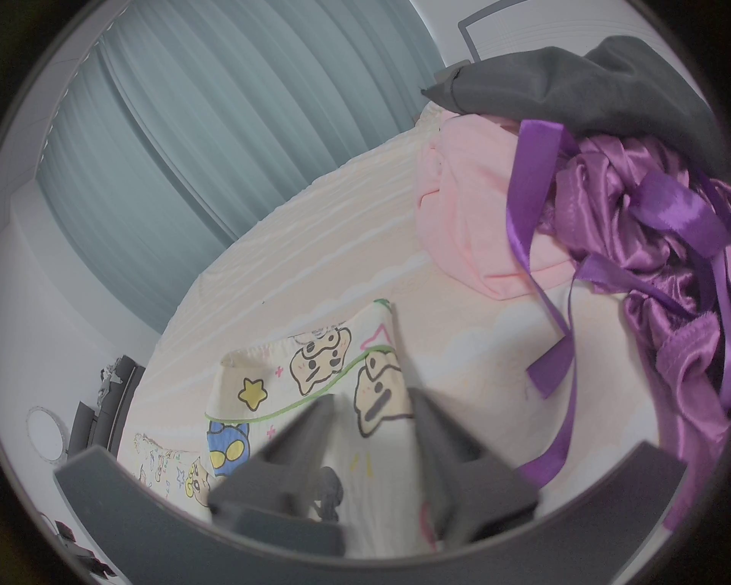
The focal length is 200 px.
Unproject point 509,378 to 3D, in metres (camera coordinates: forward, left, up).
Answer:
(0.066, -0.060, -0.035)

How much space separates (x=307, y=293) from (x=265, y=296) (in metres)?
0.091

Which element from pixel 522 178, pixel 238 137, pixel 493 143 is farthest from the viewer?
pixel 238 137

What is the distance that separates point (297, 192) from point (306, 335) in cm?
117.2

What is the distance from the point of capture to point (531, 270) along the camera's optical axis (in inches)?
3.27

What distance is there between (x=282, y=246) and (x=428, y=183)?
0.968 feet

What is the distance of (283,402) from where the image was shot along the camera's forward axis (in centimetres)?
10.8

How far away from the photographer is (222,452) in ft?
0.287

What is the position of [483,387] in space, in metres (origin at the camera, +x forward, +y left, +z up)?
(0.070, -0.050, -0.039)

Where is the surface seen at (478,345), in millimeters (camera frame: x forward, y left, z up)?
(84, -54, -25)

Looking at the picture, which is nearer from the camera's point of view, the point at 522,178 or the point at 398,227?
the point at 522,178

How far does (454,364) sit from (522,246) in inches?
2.50

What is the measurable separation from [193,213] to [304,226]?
1248mm

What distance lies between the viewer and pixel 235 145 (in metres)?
0.821

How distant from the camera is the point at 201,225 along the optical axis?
3.445ft

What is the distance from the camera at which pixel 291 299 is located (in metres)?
0.202

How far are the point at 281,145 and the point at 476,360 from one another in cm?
127.2

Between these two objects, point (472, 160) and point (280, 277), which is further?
point (280, 277)

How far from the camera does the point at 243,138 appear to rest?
31.84 inches

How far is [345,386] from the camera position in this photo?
88mm

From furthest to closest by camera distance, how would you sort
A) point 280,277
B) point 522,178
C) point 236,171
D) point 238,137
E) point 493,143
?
point 236,171 > point 238,137 > point 280,277 > point 493,143 > point 522,178

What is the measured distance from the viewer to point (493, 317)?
0.087 metres
